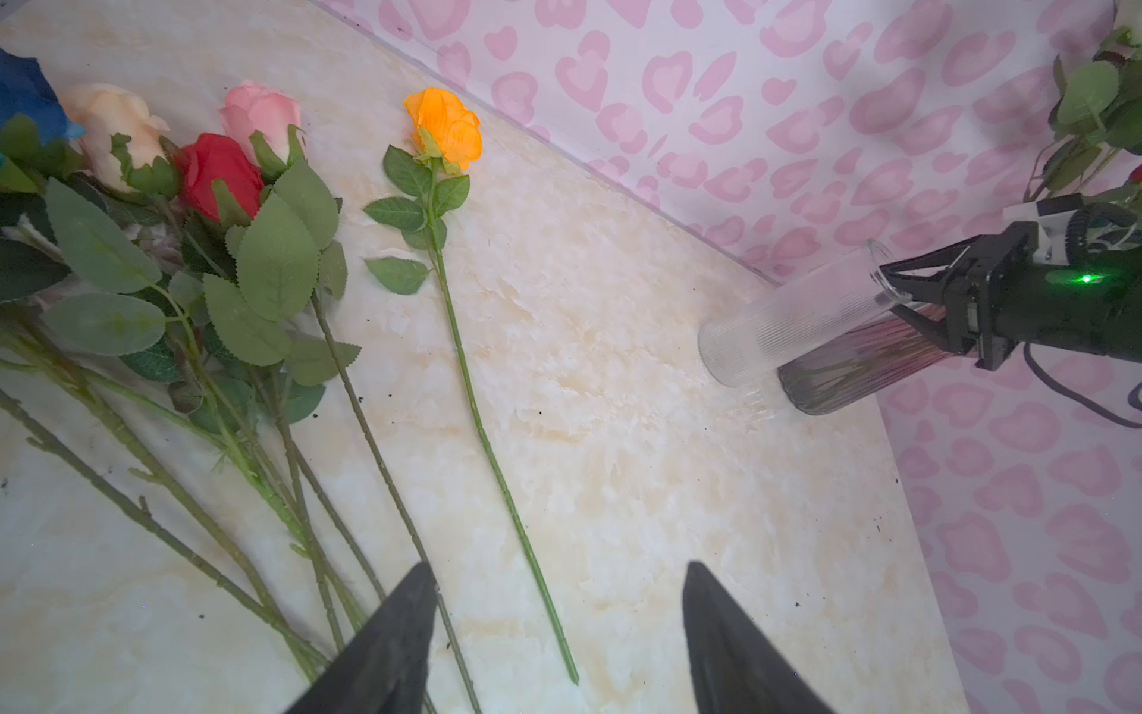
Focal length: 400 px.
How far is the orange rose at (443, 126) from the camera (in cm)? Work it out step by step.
Physical size ≈ 6.0 cm
Edge pixels: (422, 151), (463, 105)
Size in the image = √((463 - 422)² + (151 - 105)²) = 62 px
Depth = focal length · physical size / size in the image = 400 · 6.0 / 62 = 38.7 cm
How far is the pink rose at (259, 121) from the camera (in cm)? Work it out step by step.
Physical size ≈ 4.7 cm
Edge pixels: (245, 153), (274, 89)
Size in the image = √((274 - 245)² + (153 - 89)²) = 70 px
Depth = focal length · physical size / size in the image = 400 · 4.7 / 70 = 26.9 cm
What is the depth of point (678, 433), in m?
0.443
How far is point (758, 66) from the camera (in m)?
0.454
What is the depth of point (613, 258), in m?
0.495
